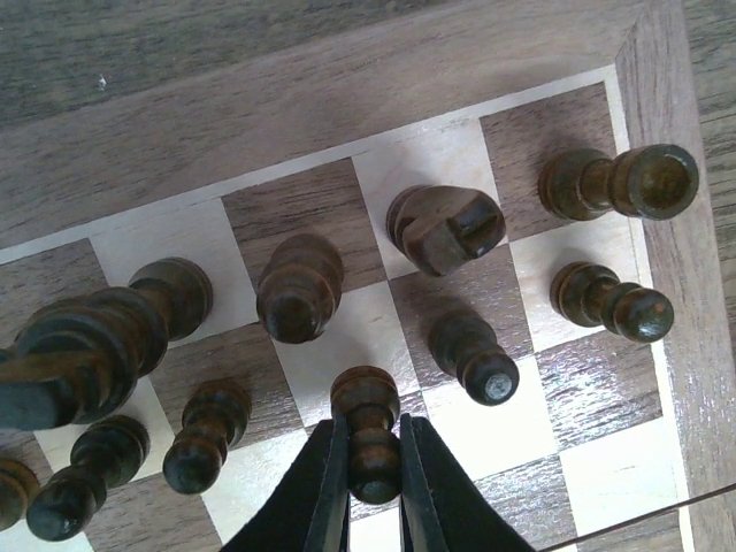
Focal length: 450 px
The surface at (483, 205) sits 70 millimetres from the camera.
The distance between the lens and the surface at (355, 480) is 77 millimetres.
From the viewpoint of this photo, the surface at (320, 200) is 103 millimetres away.
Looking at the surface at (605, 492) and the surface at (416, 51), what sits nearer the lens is the surface at (416, 51).
